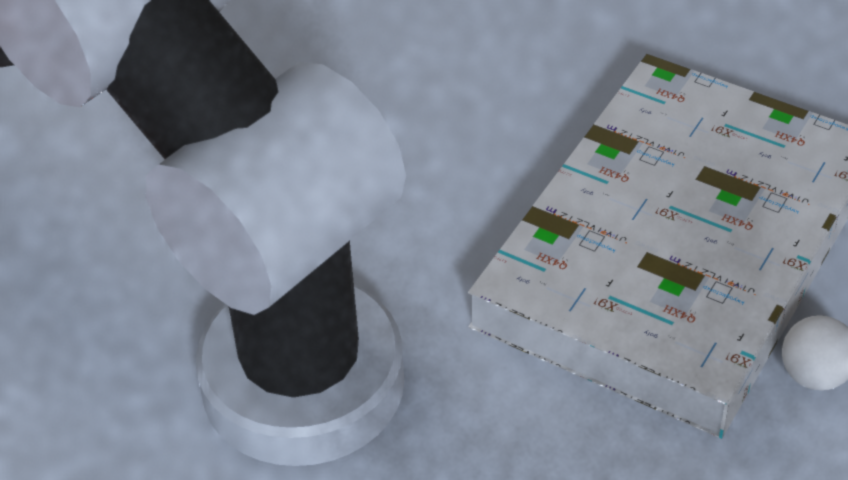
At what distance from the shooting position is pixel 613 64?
1.138 metres

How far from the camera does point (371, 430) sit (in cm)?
91.8

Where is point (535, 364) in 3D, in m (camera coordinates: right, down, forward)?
(0.066, 0.073, 0.962)

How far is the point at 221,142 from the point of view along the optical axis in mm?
792

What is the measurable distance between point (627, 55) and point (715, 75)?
2.48 inches

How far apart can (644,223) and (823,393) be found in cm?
14.7

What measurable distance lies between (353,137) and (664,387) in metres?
0.245

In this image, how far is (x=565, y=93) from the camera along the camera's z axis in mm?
1119

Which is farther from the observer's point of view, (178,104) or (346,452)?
(346,452)

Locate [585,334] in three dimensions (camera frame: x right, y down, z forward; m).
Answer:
(0.092, 0.054, 0.934)

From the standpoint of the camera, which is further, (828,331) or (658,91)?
(658,91)

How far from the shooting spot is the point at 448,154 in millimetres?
1082

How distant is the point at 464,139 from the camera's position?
1.092m

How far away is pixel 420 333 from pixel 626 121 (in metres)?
0.200

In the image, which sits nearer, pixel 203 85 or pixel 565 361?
pixel 203 85

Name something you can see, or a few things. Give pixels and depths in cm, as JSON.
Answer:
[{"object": "book", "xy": [673, 243], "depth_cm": 98.0}]

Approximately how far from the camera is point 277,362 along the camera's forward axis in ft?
2.908

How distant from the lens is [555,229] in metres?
0.990
